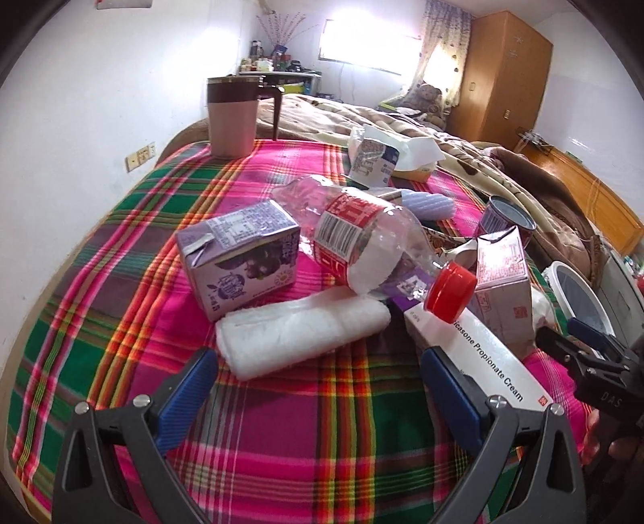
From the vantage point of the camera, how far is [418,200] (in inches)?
9.91

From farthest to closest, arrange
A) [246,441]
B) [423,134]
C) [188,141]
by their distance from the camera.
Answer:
[423,134] → [188,141] → [246,441]

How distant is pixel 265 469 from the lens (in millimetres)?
92

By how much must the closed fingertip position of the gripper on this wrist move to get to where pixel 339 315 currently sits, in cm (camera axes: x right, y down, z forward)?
(1.2, -1.4, 0.7)

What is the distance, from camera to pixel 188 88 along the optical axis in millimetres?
1104

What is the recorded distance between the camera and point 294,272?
17.0 centimetres

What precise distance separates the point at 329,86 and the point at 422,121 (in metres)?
1.022

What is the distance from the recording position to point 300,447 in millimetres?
103

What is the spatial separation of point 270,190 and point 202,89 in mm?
1786

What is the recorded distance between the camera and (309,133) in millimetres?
612

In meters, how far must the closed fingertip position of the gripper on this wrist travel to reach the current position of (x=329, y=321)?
0.013

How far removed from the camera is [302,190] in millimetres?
170

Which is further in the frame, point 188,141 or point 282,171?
point 188,141

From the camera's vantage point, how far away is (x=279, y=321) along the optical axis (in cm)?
12.8

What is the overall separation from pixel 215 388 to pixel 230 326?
0.037 metres

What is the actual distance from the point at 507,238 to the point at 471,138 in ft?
7.442

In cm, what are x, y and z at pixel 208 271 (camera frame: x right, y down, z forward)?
(-5.8, -0.3, 12.1)

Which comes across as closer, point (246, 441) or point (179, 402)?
point (179, 402)

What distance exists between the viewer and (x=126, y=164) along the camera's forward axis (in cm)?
89.1

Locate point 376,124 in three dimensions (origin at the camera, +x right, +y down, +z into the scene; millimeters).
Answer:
(284, -745, 1016)

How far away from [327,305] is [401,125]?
1.150m

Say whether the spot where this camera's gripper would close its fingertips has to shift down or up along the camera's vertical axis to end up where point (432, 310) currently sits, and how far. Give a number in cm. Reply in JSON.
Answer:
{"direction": "up", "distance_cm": 1.8}

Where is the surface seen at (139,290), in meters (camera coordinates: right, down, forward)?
(-0.135, 0.010, 0.151)

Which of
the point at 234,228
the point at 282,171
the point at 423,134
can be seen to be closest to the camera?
the point at 234,228

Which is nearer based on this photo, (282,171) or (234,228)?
(234,228)

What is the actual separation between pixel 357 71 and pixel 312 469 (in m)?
2.898

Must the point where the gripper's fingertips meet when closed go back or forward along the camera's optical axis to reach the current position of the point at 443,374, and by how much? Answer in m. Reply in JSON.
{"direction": "back", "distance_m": 0.045}
